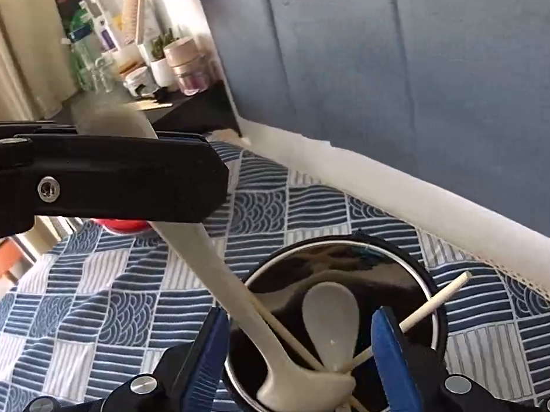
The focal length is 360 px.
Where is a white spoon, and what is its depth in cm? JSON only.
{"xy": [330, 306], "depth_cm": 21.0}
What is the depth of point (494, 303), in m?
0.296
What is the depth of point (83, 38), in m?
0.756
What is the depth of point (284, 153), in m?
0.595
